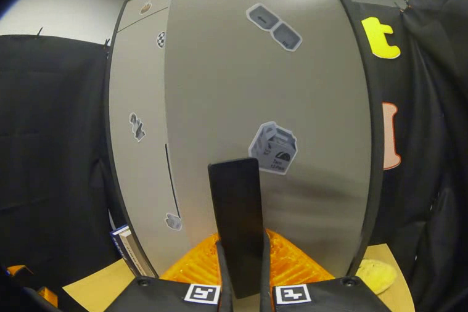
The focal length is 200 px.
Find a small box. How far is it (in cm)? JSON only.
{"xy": [272, 147], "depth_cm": 15.1}
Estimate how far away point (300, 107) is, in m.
0.145
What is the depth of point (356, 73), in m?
0.133
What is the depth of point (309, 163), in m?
0.153
